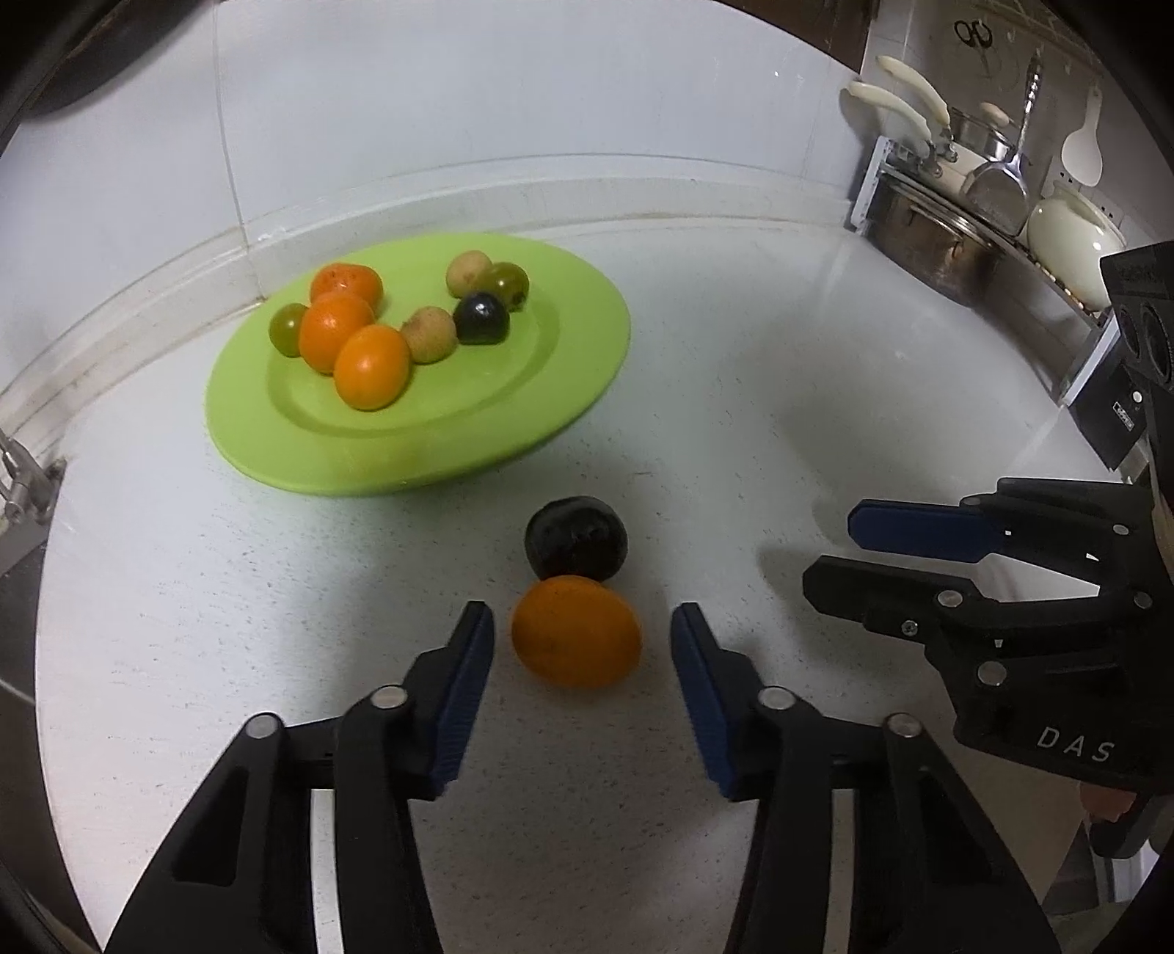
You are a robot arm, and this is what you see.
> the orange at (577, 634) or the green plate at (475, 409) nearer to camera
the orange
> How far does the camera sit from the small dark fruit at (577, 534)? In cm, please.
12.8 centimeters
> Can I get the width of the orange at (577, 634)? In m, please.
0.034 meters
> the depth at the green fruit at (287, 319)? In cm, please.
18.2 centimeters
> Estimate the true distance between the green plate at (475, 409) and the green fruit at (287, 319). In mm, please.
120 millimeters
